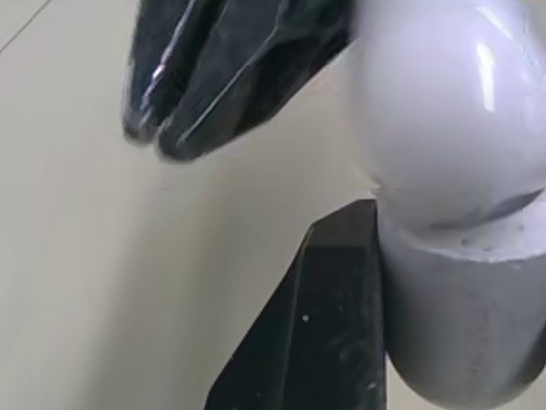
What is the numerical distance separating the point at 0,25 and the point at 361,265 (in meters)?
0.419

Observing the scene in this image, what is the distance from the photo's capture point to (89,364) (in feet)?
0.808

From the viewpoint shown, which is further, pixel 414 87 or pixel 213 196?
pixel 213 196

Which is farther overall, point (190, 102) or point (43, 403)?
point (43, 403)

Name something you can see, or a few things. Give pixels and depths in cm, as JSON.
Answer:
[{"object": "case", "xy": [462, 179], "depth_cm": 6.4}]

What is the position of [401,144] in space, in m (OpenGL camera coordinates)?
(0.011, 0.005, -0.065)

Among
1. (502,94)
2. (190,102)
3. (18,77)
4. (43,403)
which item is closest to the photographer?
(502,94)

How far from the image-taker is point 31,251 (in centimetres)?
28.9

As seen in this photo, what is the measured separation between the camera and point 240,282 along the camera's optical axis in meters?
0.272

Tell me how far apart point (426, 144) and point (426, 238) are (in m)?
0.011

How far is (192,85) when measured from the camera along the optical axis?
0.089 metres

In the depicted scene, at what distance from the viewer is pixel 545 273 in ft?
0.228

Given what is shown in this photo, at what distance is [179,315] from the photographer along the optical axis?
0.856 ft

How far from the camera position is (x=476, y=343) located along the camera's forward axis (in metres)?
0.074

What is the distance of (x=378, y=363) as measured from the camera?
2.56 inches

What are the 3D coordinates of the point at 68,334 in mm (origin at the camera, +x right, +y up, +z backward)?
(-64, -41, -257)
